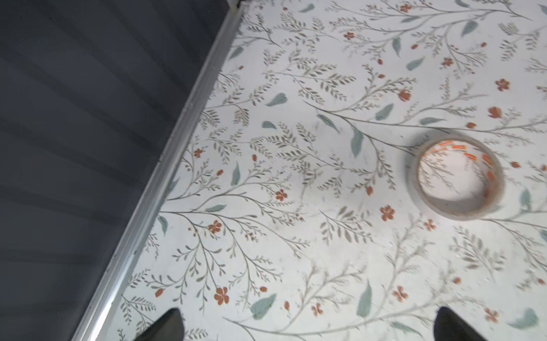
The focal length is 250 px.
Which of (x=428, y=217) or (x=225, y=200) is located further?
(x=225, y=200)

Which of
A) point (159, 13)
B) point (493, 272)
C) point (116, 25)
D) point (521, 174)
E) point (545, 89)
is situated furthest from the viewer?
point (159, 13)

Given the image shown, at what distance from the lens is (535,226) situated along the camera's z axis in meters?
0.222

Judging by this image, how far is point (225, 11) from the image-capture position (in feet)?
1.707

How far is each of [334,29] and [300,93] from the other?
0.119 meters

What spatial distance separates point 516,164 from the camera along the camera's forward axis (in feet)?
0.808

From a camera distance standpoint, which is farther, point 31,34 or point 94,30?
point 94,30

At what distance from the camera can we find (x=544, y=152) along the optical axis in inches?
9.53

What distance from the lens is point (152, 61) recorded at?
40.7 cm

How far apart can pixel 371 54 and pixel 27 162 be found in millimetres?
426

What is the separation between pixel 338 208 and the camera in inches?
11.43

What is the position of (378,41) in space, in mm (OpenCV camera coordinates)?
(155, -176, 357)

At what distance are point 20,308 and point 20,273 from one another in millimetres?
40

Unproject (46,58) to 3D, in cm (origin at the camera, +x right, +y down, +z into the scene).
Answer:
(-23.1, -10.8, 30.2)

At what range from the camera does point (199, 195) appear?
1.153 ft

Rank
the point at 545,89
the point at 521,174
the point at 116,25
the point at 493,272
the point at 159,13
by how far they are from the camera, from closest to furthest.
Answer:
the point at 493,272, the point at 521,174, the point at 545,89, the point at 116,25, the point at 159,13

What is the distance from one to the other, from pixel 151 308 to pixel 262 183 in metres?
0.189

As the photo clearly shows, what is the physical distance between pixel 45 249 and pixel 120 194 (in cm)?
9.6

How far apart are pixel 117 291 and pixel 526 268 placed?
18.18 inches

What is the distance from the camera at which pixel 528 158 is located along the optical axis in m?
0.245

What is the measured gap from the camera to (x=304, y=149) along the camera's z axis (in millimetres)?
331

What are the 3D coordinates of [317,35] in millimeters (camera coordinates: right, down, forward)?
(71, -196, 394)

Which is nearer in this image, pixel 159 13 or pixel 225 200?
pixel 225 200
